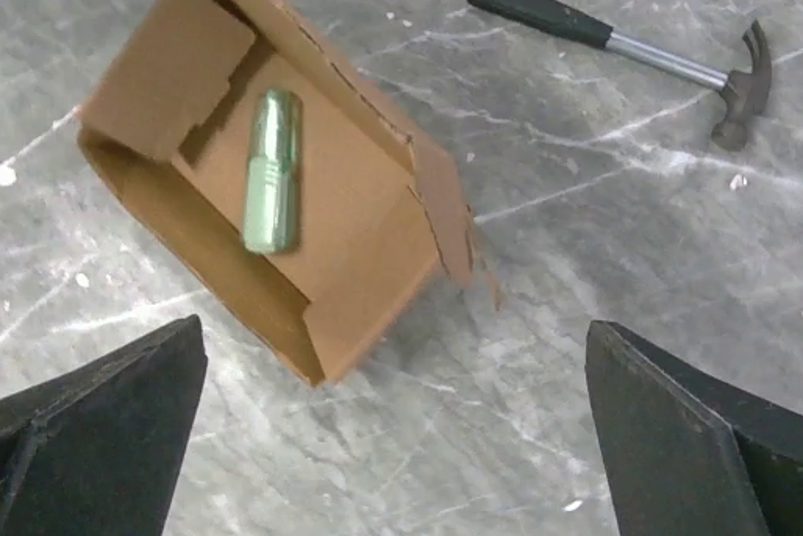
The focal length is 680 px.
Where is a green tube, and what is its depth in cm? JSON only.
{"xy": [269, 230], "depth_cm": 35.3}
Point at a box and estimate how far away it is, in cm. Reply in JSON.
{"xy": [222, 44], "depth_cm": 34.1}
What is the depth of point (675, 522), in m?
0.097
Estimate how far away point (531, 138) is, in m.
0.366
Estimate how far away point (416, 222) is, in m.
0.317
